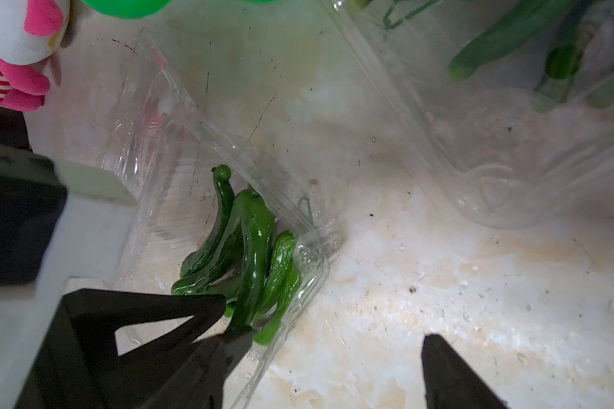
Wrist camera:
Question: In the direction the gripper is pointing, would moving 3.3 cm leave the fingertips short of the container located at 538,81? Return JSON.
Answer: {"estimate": true}

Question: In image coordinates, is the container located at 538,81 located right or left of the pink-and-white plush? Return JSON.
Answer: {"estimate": "right"}

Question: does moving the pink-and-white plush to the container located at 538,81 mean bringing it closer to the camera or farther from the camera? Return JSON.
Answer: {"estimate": "closer"}

